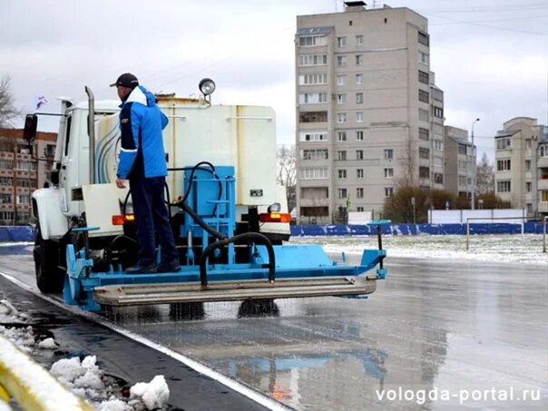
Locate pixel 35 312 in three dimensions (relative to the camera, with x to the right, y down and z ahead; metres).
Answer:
(-3.02, 1.36, 11.62)

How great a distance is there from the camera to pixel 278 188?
480 inches

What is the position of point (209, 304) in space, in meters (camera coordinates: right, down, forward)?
(-0.90, 1.37, 12.68)

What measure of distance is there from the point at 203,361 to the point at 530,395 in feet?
8.95

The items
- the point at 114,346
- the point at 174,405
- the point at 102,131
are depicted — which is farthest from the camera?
the point at 102,131

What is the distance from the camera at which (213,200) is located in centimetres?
1104

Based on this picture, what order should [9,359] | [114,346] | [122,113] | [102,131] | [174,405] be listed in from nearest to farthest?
[9,359] < [174,405] < [114,346] < [122,113] < [102,131]

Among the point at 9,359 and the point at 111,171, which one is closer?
the point at 9,359

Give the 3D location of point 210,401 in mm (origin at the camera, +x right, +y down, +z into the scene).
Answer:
(-422, 1294, 6047)

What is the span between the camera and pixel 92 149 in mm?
12031

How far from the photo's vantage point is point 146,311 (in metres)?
11.9

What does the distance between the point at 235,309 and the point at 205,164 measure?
6.88 feet

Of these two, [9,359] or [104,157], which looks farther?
[104,157]

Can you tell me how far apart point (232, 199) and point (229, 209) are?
0.48 ft

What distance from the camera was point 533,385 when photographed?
21.3ft

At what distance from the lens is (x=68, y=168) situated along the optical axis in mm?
12750

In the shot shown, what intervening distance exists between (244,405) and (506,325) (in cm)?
492

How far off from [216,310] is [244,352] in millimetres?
3860

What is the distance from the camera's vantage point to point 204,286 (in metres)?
9.76

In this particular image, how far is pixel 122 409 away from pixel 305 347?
2922 millimetres

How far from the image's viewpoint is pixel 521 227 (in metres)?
63.2

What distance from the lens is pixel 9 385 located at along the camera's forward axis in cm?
421

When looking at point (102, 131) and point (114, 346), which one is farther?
point (102, 131)
